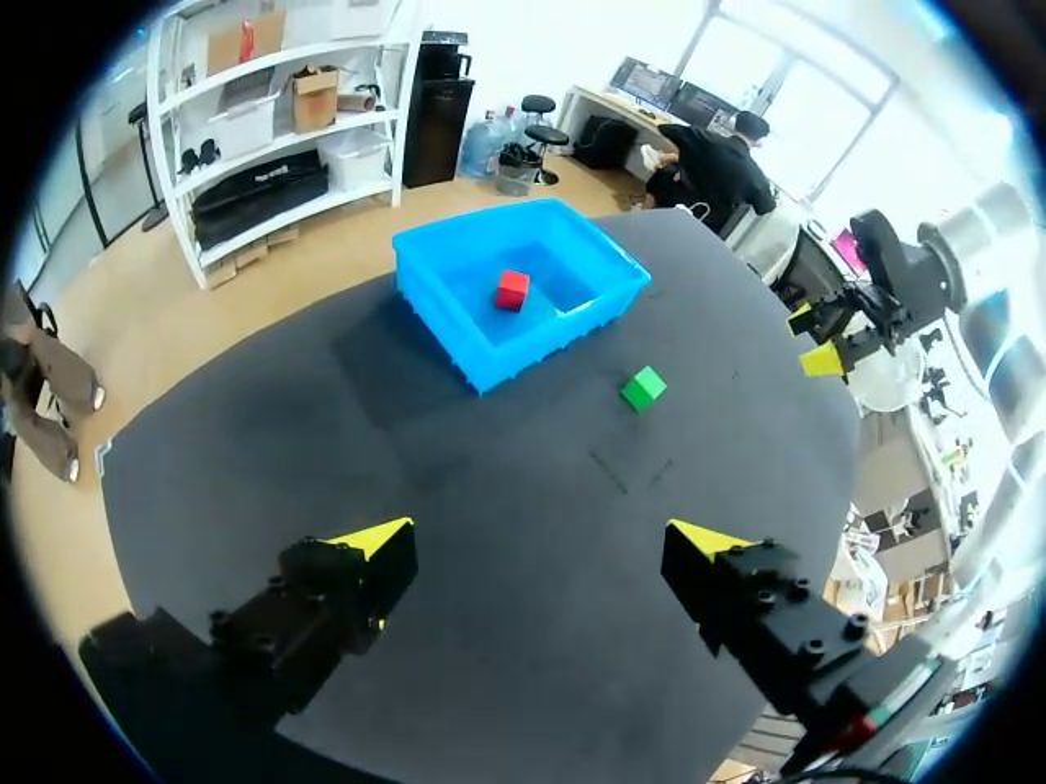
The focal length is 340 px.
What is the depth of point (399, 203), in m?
1.495
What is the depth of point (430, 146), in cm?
143.0
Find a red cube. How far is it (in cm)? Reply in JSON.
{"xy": [514, 285], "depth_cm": 33.4}
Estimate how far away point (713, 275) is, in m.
0.566
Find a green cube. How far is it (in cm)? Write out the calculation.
Pixel: (644, 387)
Opposite edges: (629, 403), (658, 374)
Apparent size = √((658 − 629)² + (403 − 374)²) = 41 px
Real size ≈ 4.2 cm
Depth = focal length × real size ÷ apparent size = 340 × 4.2 ÷ 41 = 34.8 cm
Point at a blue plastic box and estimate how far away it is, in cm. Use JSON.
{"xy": [585, 281], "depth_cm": 41.6}
